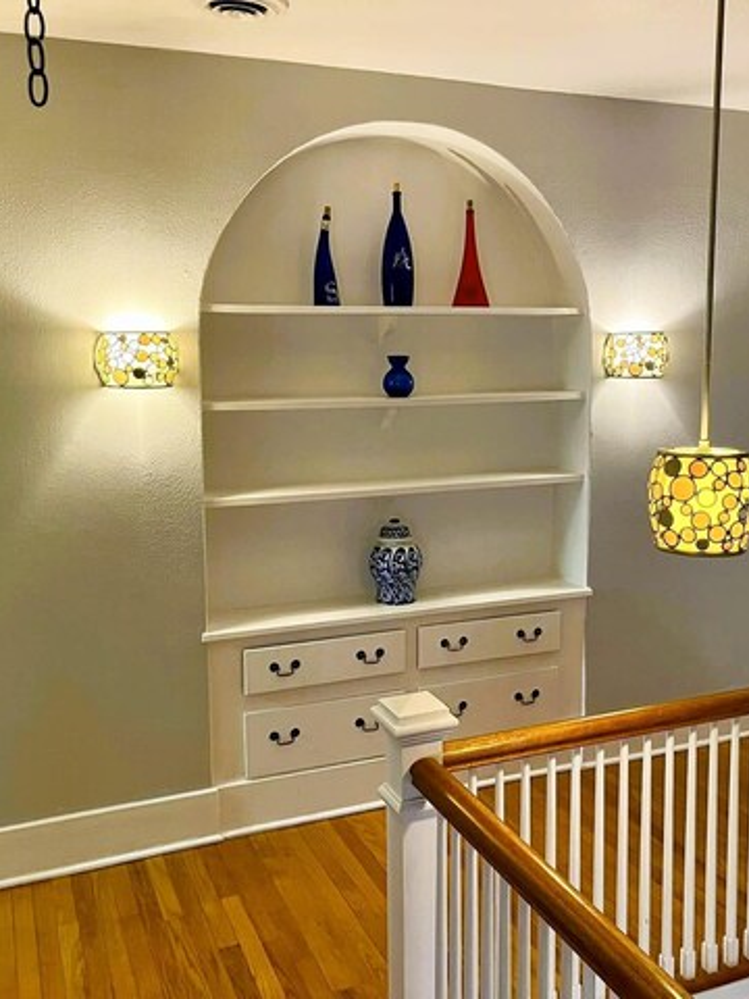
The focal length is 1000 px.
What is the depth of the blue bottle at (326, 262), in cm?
341.4
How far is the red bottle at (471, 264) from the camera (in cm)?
363.7
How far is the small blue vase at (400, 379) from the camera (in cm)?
353.7
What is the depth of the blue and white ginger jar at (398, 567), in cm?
358.6
